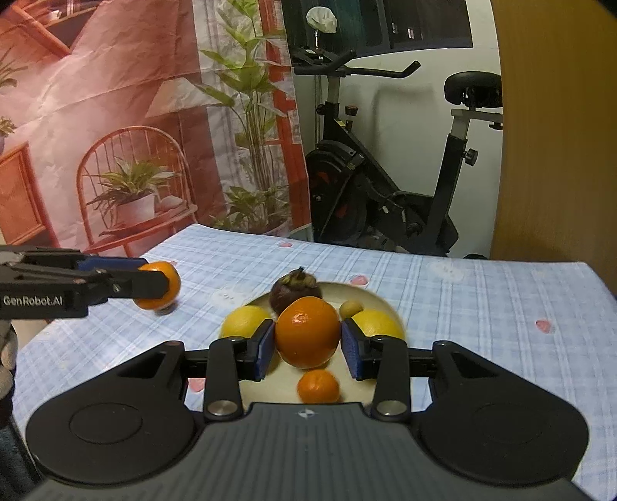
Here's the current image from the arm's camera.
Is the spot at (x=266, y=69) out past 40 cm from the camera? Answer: Yes.
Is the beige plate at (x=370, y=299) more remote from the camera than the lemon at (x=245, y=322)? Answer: Yes.
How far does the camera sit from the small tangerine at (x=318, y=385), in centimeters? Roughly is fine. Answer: About 22 cm.
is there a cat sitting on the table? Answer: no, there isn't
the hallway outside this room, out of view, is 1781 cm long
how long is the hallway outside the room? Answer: 1781 cm
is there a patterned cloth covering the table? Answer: yes, there is
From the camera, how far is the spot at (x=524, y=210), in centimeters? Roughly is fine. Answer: About 41 cm.
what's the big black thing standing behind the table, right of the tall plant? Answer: it's an exercise bike.
